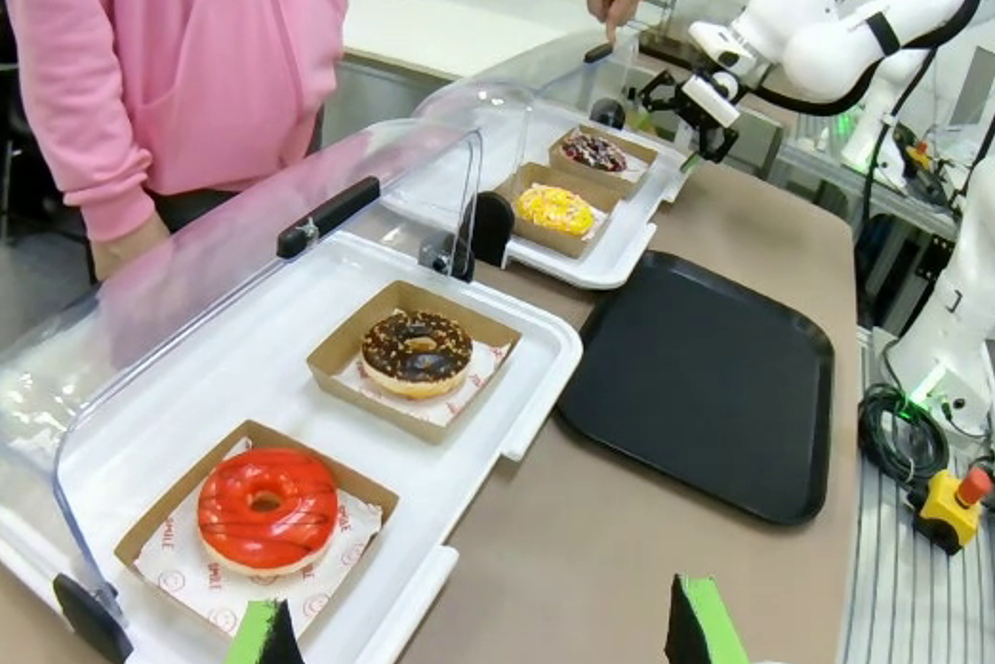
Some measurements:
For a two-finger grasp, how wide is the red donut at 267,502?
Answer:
8.9 centimeters
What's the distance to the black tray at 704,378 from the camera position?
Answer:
Somewhere near 63.4 centimeters.
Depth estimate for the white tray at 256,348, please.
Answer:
Depth: 57.6 centimeters.
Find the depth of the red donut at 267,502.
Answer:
Close to 43.1 centimeters.
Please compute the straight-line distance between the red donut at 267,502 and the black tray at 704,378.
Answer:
Just about 42.4 centimeters.
